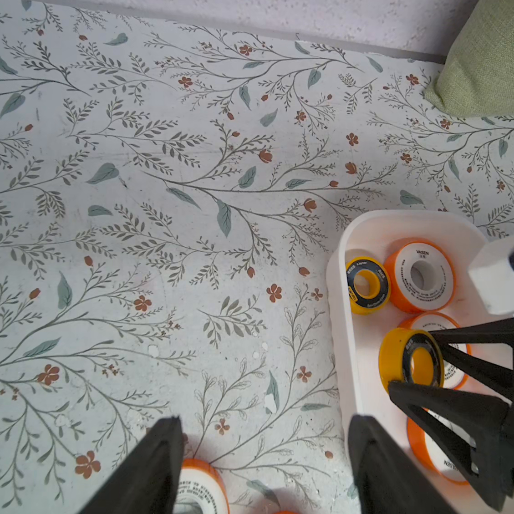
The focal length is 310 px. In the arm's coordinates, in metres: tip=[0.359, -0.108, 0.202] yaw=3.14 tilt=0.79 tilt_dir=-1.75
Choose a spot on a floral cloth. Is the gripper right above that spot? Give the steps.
Floral cloth: pixel (117, 178)
Where the gripper would land: (236, 388)
Error right in the image: about -0.125 m
Error up in the image: about 0.188 m
Image right, in the arm's axes = (cos(yaw), sin(yaw)) = (cos(3.14), sin(3.14)) = (-1.000, 0.002)
Image up, in the arm's axes = (-sin(yaw), cos(yaw)) = (-0.002, -1.000)
Move = error right * image right + error up * image up = -0.125 * (-1.000, 0.002) + 0.188 * (-0.002, -1.000) = (0.125, -0.188) m
Goal = tip + move = (0.359, -0.108) + (0.125, -0.188) = (0.484, -0.296) m
Length of the move = sqrt(0.125^2 + (-0.188)^2) = 0.226 m
Lined up (within 0.02 m)? 0.226 >= 0.02, so no
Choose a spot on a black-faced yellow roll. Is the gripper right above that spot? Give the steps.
Black-faced yellow roll: pixel (366, 271)
Where the gripper would land: (236, 388)
Error right in the image: about 0.128 m
Error up in the image: about 0.104 m
Image right, in the arm's axes = (cos(yaw), sin(yaw)) = (cos(3.14), sin(3.14)) = (-1.000, 0.002)
Image up, in the arm's axes = (-sin(yaw), cos(yaw)) = (-0.002, -1.000)
Move = error right * image right + error up * image up = 0.128 * (-1.000, 0.002) + 0.104 * (-0.002, -1.000) = (-0.128, -0.104) m
Goal = tip + move = (0.359, -0.108) + (-0.128, -0.104) = (0.231, -0.212) m
Length of the move = sqrt((-0.128)^2 + (-0.104)^2) = 0.165 m
Lined up (within 0.02 m)? 0.165 >= 0.02, so no
